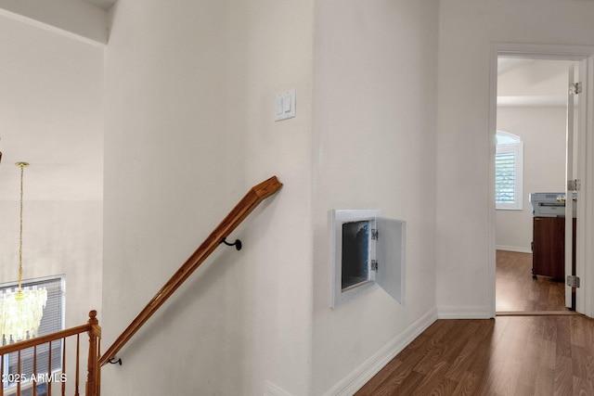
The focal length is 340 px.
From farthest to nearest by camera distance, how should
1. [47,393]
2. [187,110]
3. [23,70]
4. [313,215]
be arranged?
[47,393] > [23,70] > [187,110] > [313,215]

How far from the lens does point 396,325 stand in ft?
6.45

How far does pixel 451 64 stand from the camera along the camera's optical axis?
8.38 ft

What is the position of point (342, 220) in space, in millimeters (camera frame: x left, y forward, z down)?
(-193, 1434, 94)

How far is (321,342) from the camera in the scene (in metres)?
1.38

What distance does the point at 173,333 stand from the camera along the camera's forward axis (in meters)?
2.06

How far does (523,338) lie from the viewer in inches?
84.8

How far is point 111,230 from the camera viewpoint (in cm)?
278

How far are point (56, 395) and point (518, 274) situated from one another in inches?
255

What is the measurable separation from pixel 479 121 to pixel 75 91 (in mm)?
3635

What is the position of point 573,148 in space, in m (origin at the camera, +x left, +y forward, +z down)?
(-2.20, 2.71, -0.39)

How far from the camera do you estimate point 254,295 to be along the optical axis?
1558 mm

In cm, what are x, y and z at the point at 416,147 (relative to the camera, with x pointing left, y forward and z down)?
(-77, 221, -33)

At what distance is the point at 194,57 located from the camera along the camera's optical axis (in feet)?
6.44

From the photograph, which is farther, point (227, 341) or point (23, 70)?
point (23, 70)

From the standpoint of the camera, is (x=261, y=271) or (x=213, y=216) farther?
(x=213, y=216)

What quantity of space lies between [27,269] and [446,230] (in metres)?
5.18

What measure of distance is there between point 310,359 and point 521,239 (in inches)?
232

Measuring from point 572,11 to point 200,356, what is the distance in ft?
11.7

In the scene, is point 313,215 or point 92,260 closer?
point 313,215

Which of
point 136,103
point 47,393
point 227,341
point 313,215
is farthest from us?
point 47,393

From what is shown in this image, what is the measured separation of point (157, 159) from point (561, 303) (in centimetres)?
349

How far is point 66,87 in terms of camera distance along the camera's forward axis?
3246 mm
